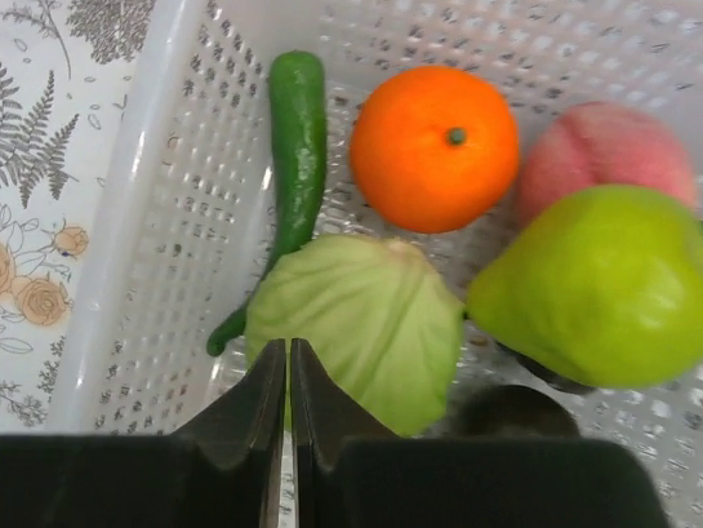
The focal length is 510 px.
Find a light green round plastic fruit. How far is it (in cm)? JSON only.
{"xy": [594, 293], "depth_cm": 15.1}
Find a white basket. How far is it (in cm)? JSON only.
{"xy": [570, 38], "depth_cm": 21.0}
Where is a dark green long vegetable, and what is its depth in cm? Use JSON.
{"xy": [296, 76], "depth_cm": 24.4}
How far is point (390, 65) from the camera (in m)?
0.26
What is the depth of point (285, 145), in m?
0.25
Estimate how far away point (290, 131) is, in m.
0.25
